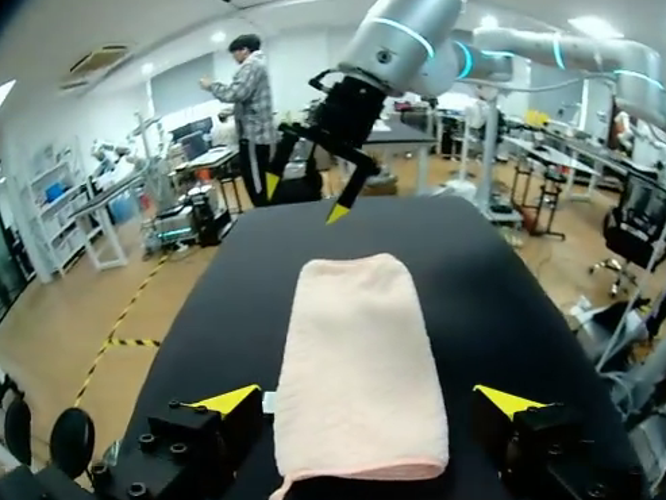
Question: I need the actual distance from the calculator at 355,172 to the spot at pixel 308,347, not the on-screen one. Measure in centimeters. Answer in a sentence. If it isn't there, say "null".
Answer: null

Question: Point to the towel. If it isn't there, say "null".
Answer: 358,360

